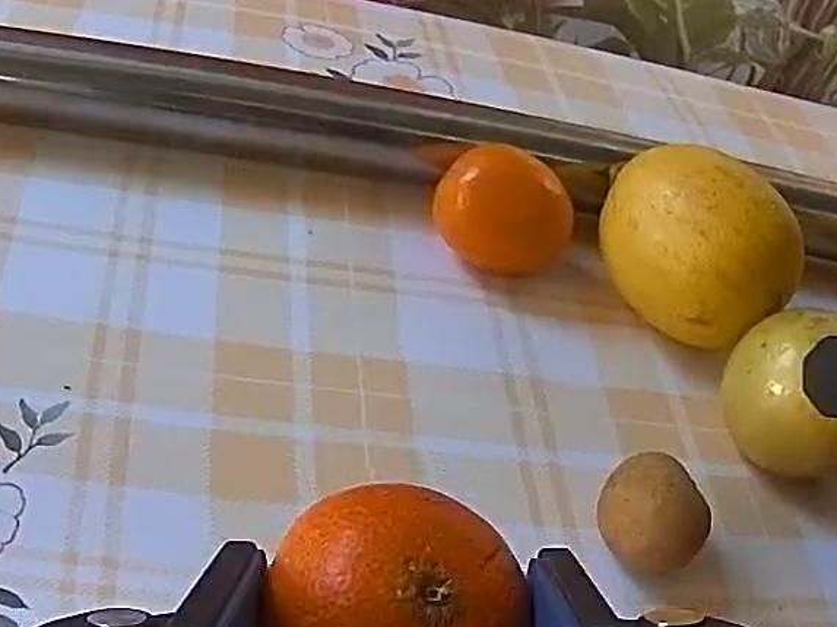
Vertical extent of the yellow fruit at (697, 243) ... 0.050m
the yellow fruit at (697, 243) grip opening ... 0.057m
